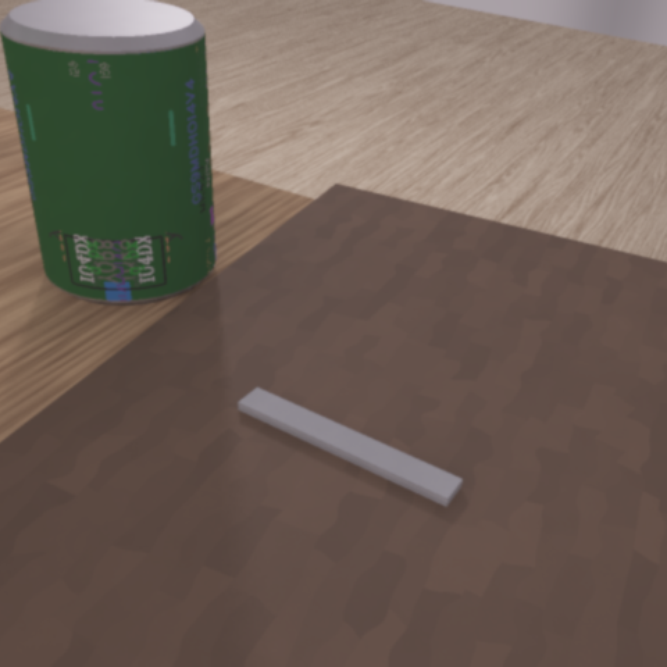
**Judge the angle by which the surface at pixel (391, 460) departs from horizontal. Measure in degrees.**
0

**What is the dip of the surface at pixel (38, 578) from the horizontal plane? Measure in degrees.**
0

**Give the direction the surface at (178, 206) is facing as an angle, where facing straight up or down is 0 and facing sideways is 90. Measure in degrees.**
90

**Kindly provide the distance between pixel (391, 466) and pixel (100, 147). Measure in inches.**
6.3

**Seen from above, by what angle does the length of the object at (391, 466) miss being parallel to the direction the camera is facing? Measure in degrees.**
57

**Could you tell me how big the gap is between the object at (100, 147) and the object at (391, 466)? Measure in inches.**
3.0

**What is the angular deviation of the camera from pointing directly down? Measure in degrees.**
57

